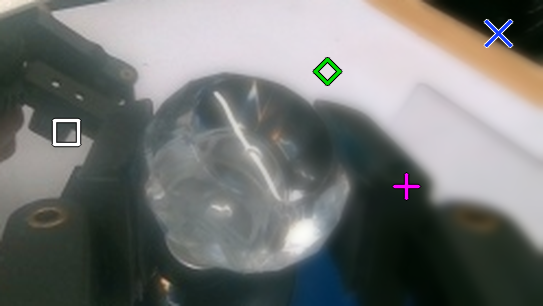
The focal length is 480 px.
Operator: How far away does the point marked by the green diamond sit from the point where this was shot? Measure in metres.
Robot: 0.433 m.
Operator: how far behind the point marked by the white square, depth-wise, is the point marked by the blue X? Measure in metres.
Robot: 1.551 m.
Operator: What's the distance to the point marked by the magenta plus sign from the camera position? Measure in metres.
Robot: 0.079 m.
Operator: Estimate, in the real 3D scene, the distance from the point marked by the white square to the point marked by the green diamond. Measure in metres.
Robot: 0.285 m.
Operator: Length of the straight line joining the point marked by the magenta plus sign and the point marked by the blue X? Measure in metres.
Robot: 1.867 m.
